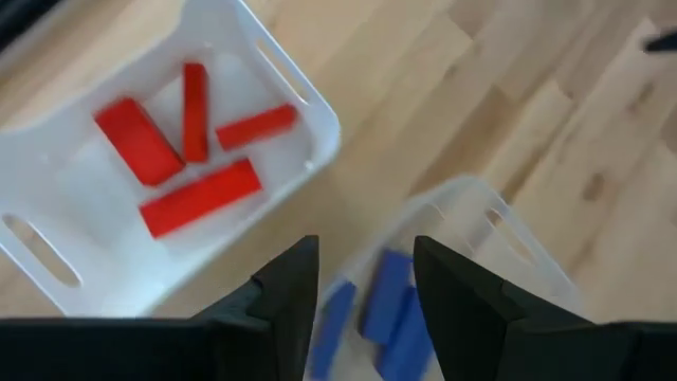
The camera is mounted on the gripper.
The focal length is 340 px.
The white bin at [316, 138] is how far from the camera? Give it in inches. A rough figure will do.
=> Around 12 inches.
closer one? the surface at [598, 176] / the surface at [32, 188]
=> The surface at [32, 188].
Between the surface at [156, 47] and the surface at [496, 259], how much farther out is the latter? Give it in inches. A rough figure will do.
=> About 2 inches.
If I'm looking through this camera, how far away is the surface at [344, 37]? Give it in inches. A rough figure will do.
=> Depth: 12 inches.
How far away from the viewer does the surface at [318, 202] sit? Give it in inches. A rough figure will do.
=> That's 12 inches.
